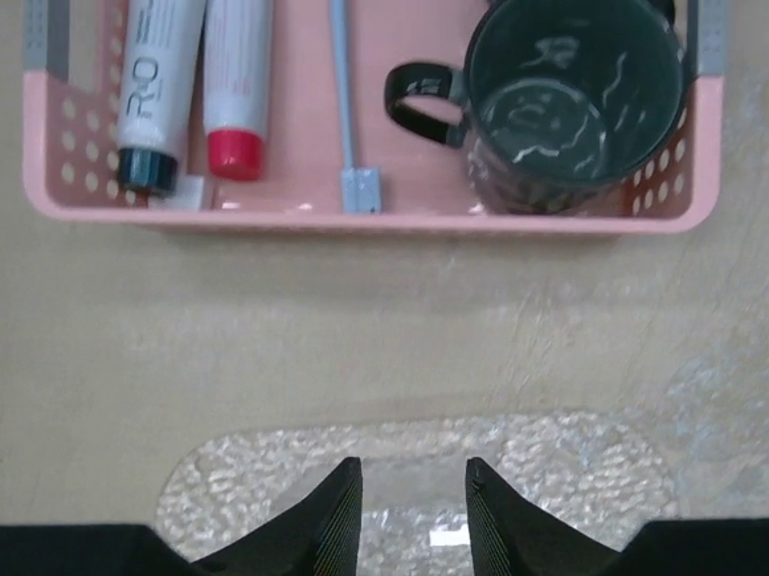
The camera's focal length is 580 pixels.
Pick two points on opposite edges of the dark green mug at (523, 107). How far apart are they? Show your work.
Actual size ≈ 12.6 cm
Endpoints: (385, 107), (684, 107)
Size in pixels = 684 - 385 = 299 px
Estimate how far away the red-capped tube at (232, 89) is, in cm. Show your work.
Actual size ≈ 3.3 cm
Endpoints: (203, 88), (269, 91)
Size in pixels = sqrt((269 - 203)^2 + (91 - 88)^2) = 66 px
Distance = focal length * actual size / size in pixels = 580 * 3.3 / 66 = 29.0 cm
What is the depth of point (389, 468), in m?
0.323
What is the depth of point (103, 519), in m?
0.332
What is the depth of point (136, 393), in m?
0.330
